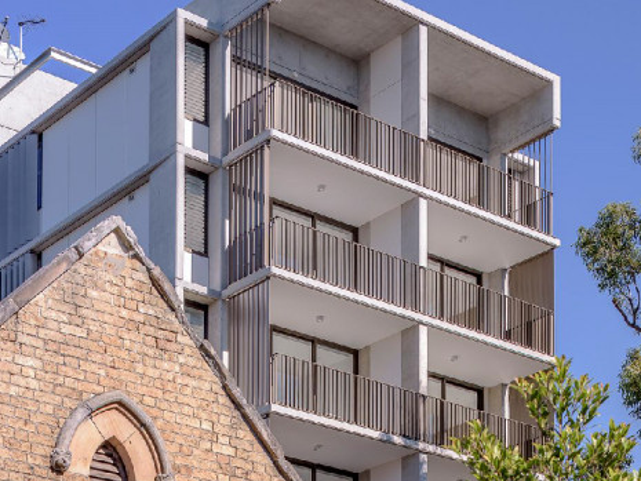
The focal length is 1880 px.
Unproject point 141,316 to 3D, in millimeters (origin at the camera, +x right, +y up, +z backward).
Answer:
(-1805, -763, -18840)

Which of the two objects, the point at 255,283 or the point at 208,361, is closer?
the point at 208,361

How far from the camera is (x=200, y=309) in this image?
38.6 meters

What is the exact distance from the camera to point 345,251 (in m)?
39.8

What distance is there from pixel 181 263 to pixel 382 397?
17.6 ft

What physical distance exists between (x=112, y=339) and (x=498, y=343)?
956 inches

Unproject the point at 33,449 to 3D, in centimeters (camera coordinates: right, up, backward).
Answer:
(-271, -198, -1759)

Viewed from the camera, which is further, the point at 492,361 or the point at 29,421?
the point at 492,361

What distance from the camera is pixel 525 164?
47.1 meters

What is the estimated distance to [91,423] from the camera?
18188 mm

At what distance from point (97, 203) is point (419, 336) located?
7.51 metres

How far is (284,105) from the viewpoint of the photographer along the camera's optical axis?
3912cm

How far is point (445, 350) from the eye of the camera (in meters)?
42.3

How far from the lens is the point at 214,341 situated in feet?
125

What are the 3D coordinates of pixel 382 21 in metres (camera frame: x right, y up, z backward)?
(1.37, 4.84, -41.69)

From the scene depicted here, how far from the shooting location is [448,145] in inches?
1767

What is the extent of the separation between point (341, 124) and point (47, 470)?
23.9 metres

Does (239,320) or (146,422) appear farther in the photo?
(239,320)

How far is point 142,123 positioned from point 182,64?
1.69 metres

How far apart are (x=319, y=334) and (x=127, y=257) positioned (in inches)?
864

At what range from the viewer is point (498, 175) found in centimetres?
4439
